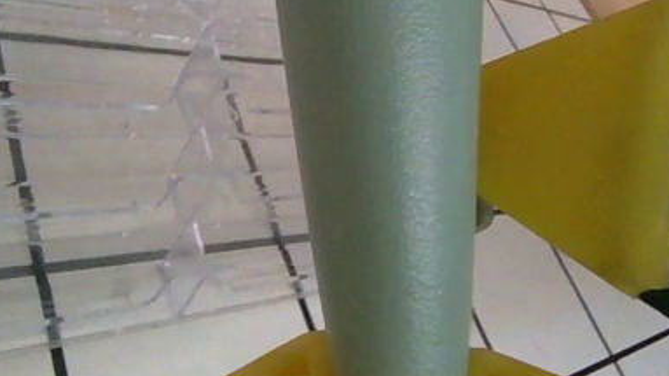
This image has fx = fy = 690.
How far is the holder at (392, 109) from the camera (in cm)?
6.4
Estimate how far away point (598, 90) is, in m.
0.079
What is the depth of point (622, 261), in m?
0.075
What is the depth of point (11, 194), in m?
0.236
